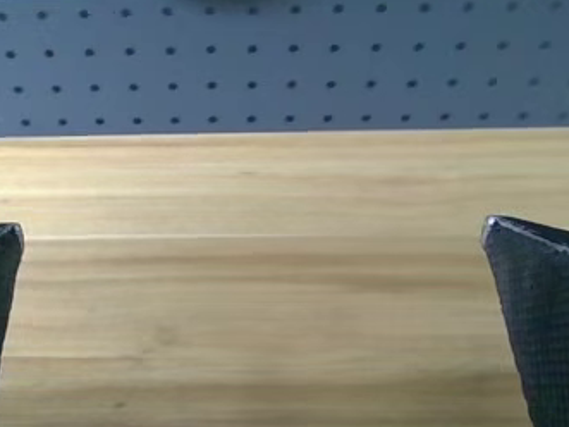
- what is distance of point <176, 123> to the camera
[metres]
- 0.441 metres
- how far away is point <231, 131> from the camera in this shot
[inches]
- 17.7 inches
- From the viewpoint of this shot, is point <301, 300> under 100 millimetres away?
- No
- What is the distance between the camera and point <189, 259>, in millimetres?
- 340 millimetres
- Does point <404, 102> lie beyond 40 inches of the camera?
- No
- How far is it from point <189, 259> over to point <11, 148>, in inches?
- 5.9 inches
